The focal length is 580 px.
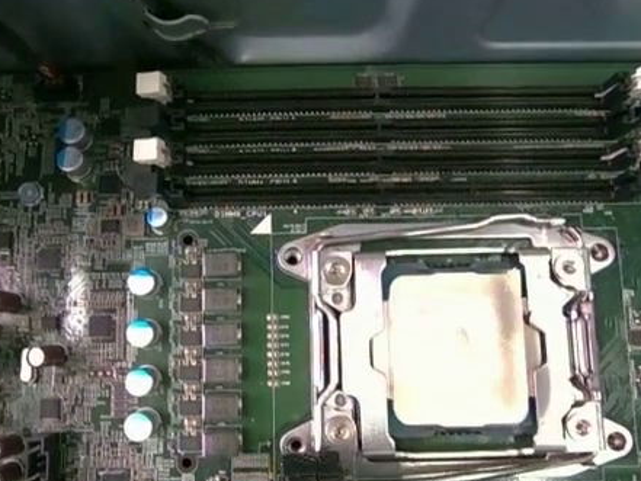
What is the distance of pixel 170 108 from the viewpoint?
0.170m

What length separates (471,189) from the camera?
0.598ft

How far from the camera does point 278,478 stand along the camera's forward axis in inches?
6.44

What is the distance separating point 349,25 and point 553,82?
68mm

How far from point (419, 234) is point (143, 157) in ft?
0.277

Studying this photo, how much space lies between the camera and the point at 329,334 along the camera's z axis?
6.64 inches

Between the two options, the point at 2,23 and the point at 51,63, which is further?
the point at 51,63

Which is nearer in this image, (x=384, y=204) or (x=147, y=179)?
(x=147, y=179)

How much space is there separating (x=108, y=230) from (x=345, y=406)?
8.9 cm

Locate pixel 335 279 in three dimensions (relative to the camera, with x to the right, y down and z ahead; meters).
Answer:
(0.004, 0.012, 0.171)

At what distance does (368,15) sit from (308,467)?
12.7 cm

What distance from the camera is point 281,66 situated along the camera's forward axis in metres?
0.188

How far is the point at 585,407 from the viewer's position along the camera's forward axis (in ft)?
0.555

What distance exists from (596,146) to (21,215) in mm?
181

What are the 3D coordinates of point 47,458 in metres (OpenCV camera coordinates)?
(-0.076, 0.061, 0.154)

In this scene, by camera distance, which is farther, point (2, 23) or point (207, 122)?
point (207, 122)

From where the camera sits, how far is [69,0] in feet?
0.488

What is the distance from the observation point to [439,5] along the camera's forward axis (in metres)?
0.163

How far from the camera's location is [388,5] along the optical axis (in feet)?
0.538

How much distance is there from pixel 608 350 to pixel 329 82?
119mm

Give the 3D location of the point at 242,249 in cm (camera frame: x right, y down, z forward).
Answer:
(-2.4, 0.3, 17.6)
